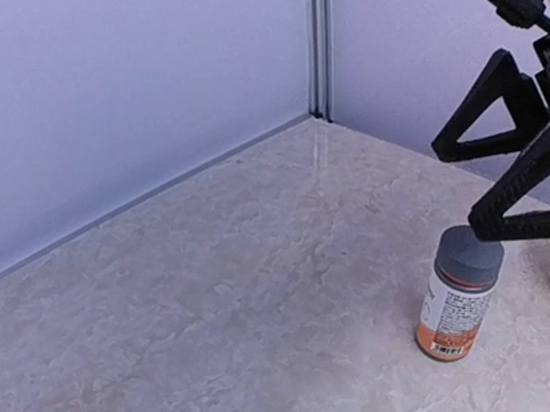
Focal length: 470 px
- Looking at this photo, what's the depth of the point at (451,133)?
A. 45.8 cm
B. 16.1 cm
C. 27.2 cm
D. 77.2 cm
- C
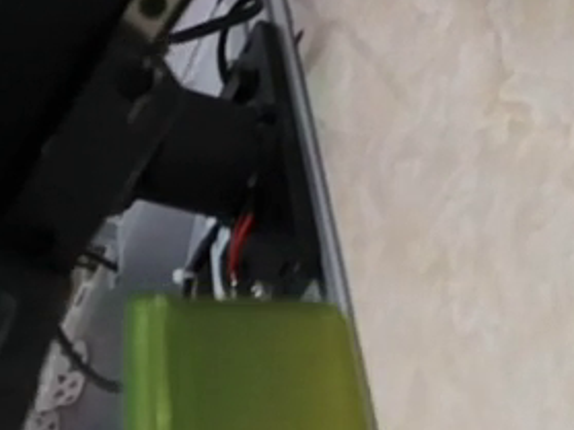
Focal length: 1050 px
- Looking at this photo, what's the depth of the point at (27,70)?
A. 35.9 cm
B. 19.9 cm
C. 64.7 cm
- B
